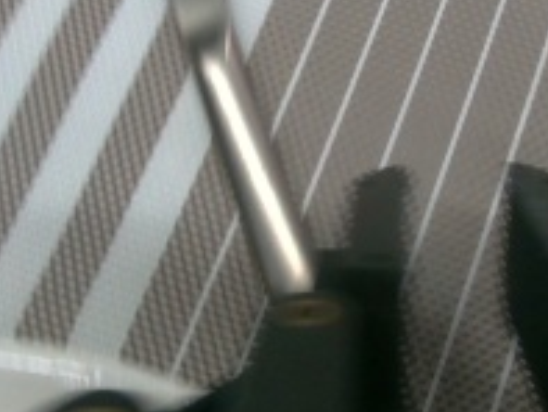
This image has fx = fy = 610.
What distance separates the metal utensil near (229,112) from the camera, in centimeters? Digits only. 13.6
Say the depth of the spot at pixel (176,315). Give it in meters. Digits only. 0.133
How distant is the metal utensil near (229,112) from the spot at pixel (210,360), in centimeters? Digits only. 5.2
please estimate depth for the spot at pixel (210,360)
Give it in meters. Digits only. 0.130
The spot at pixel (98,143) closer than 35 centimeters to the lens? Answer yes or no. yes
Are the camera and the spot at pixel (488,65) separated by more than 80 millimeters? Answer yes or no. yes
